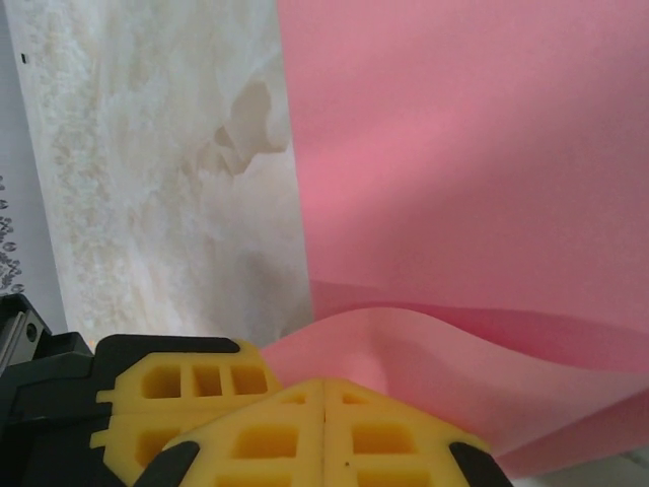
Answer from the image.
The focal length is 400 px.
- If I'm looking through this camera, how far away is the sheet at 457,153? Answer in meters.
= 0.084
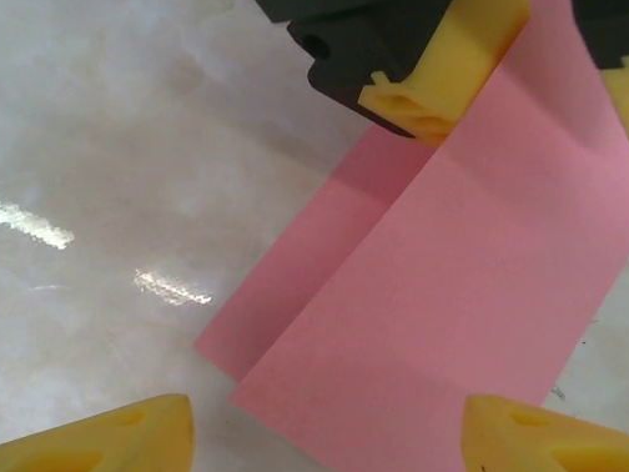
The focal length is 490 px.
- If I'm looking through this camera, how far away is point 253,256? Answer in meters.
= 0.145
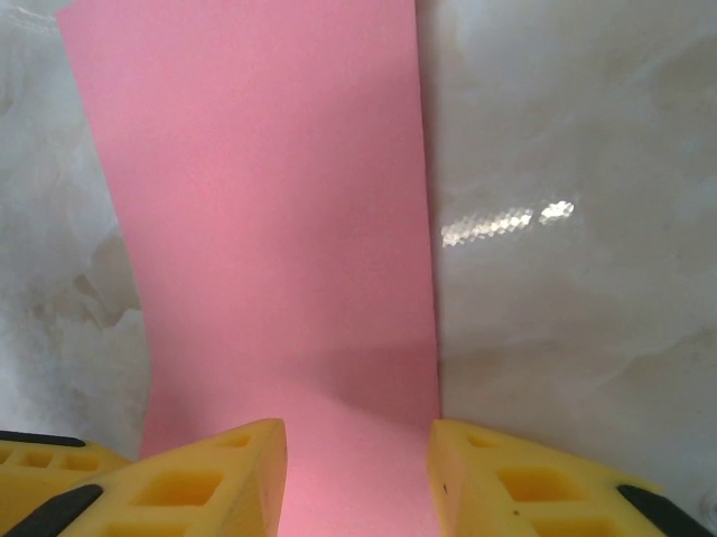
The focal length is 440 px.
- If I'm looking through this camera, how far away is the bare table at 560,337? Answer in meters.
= 0.077
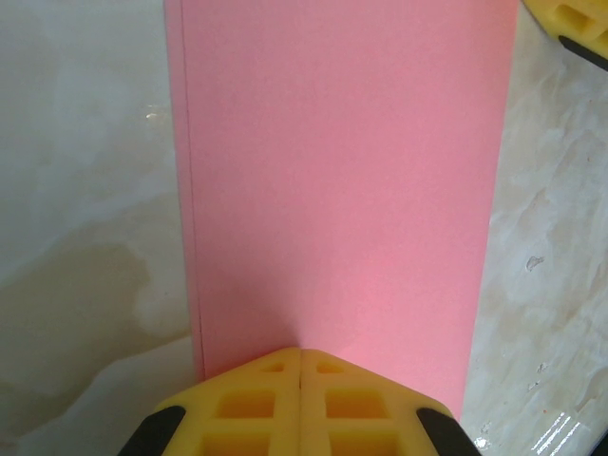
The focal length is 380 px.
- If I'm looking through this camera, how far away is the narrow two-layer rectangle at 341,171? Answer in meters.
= 0.084
